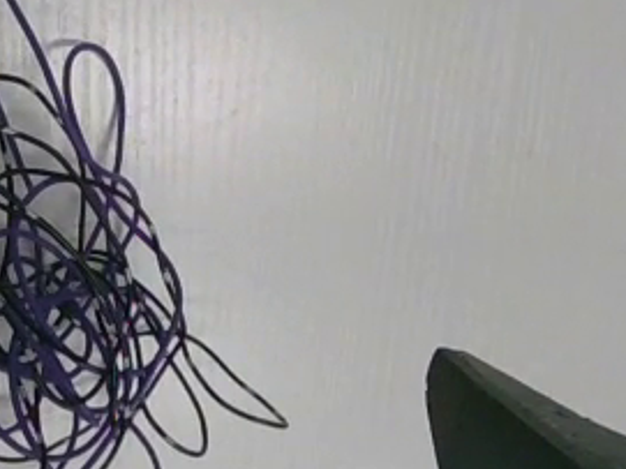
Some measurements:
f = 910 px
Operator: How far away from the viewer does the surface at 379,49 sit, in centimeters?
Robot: Roughly 28.5cm from the viewpoint.
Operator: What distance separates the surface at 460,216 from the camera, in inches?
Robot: Somewhere near 12.5in.
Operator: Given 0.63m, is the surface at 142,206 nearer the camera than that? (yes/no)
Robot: Yes.
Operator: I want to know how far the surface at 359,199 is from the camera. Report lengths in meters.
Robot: 0.294m.
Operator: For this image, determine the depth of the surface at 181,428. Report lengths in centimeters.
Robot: 28.0cm or so.
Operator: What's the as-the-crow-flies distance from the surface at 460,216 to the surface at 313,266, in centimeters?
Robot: Best guess: 5.8cm.
